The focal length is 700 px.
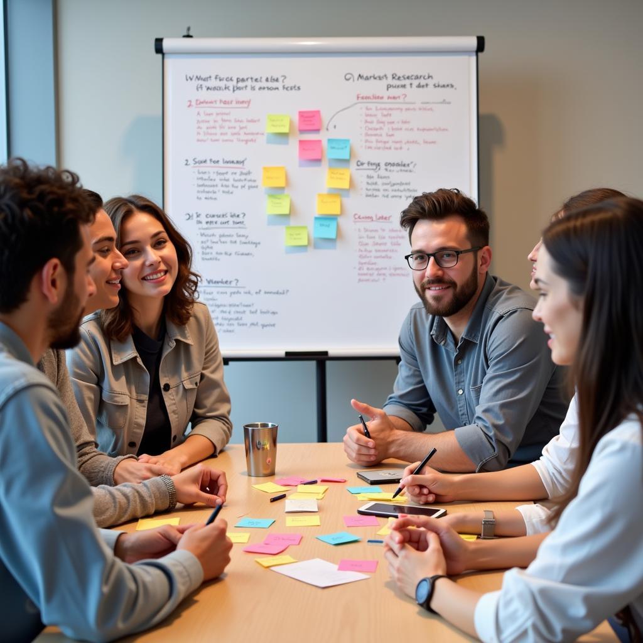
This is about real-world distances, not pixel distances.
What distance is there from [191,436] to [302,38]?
2.01 metres

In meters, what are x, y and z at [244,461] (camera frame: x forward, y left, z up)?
(1.99, 0.22, -0.40)

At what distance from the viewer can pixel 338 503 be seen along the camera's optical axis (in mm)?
1586

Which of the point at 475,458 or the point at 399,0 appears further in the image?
the point at 399,0

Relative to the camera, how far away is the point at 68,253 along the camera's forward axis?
107 centimetres

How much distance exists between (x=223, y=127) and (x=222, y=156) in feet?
0.44

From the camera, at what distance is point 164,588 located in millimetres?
1036

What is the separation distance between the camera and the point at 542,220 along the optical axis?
3508mm

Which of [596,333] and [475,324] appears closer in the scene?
[596,333]

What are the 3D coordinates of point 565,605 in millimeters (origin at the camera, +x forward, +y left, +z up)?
(925, -323, -375)

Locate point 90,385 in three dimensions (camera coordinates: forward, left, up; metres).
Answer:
(1.93, 0.64, -0.18)

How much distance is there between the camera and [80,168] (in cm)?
353

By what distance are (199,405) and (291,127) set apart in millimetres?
1545

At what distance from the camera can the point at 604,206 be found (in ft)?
3.49

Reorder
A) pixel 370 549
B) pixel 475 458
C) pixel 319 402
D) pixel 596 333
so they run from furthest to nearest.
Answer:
1. pixel 319 402
2. pixel 475 458
3. pixel 370 549
4. pixel 596 333

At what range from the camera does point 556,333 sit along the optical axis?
108cm

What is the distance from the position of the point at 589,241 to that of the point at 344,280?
221cm

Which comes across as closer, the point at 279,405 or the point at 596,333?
the point at 596,333

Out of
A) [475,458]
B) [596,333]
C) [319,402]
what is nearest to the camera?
[596,333]

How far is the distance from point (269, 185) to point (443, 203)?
3.81 ft

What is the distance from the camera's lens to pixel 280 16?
11.3ft

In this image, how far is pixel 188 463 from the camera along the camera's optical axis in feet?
6.24

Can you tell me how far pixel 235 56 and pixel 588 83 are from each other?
1.74m
